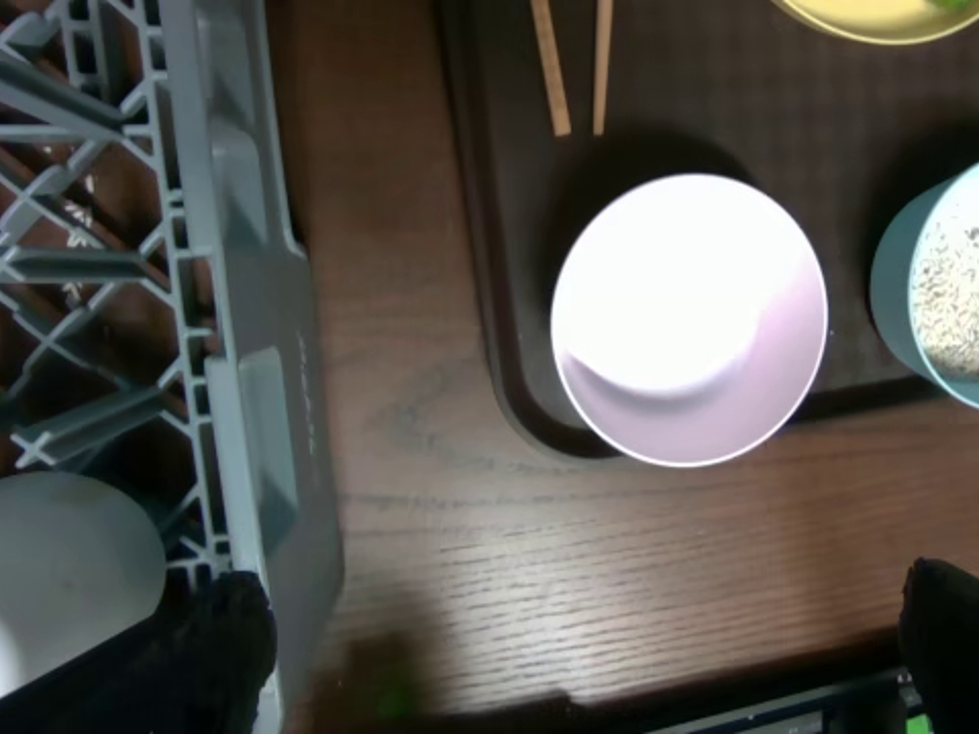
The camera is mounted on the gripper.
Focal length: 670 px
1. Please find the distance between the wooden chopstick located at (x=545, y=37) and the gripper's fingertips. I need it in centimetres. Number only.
26.1
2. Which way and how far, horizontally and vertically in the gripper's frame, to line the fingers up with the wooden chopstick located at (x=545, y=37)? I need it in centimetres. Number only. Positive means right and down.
-1.3, -7.5
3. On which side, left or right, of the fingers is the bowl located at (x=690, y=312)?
right
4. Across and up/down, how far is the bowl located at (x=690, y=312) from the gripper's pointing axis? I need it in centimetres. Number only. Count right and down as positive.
5.5, 4.2
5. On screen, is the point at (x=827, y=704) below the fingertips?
yes
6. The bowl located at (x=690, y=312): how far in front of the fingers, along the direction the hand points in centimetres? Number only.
22.2
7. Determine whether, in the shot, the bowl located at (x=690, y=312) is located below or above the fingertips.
above
